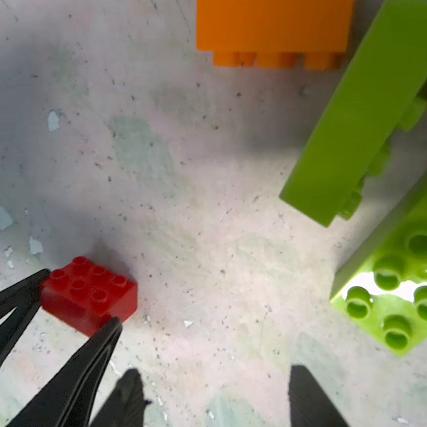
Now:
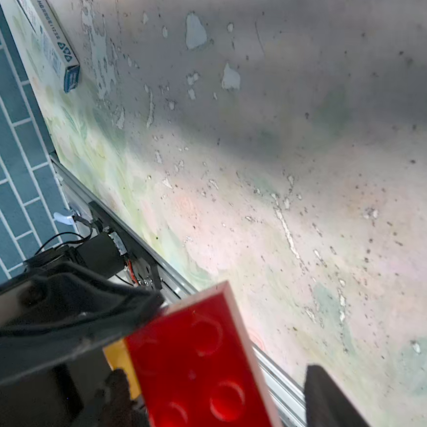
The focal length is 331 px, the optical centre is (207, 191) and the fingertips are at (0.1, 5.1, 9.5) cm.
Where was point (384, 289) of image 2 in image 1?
[176, 375]
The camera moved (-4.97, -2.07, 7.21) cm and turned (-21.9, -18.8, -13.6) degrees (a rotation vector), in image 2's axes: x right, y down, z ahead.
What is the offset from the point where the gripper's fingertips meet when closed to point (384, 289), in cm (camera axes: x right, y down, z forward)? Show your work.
Same point in image 1: (176, 375)
Lens distortion: small
With the camera's turn undone = (176, 375) rotated by (21.9, 18.8, 13.6) degrees = (259, 235)
Parallax in x = 259 − 384 = -125 px
Pixels from centre = 259 − 207 = 52 px
Depth = (focal length × move right − pixels from centre × move ahead) / parallax = (331 × (-4.97) − 52 × 7.21) / (-125) = (-1645.07 − 374.92) / (-125) = -2019.99 / (-125) = 16.2 cm
Right of the camera ≈ 8.7 cm
Down from the camera ≈ 4.5 cm
Offset = (right, down, depth) − fingertips = (8.7, 4.5, 16.2) − (0.1, 5.1, 9.5) = (8.6, -0.6, 6.7) cm
Between the fingers? no
